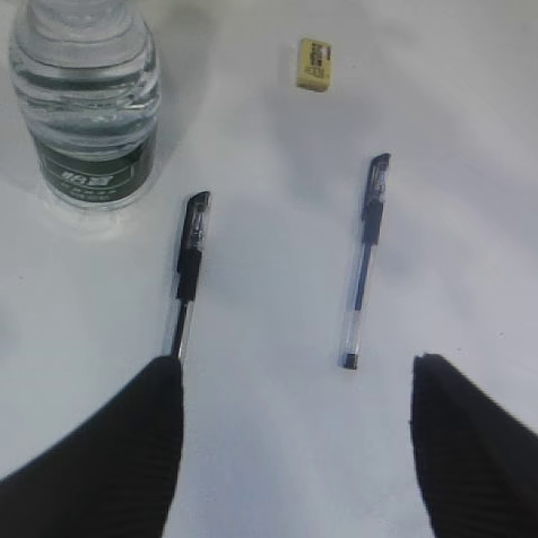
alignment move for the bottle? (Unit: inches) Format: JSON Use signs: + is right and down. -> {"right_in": -3.0, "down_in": -2.5}
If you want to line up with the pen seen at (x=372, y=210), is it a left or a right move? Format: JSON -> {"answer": "right"}
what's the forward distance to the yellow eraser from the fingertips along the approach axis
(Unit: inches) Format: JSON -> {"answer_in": 12.1}
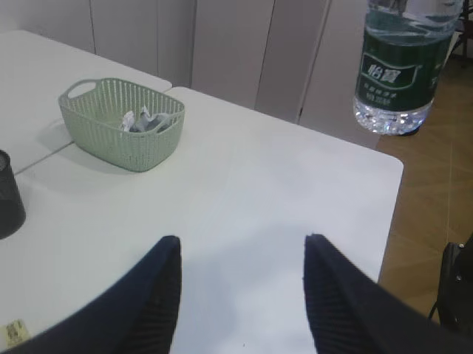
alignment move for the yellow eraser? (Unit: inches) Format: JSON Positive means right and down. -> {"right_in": -9.7, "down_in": 9.6}
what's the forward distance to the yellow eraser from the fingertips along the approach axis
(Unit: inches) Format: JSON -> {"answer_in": 8.1}
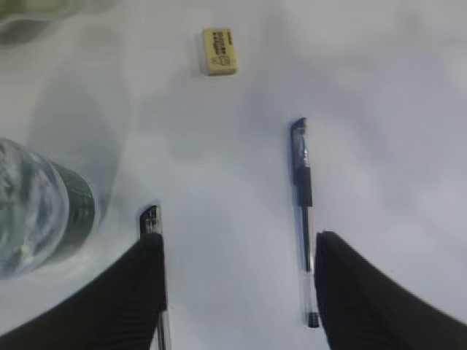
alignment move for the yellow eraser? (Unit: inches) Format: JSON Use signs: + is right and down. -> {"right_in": -0.5, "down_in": -2.0}
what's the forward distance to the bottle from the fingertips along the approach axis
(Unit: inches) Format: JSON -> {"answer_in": 1.0}
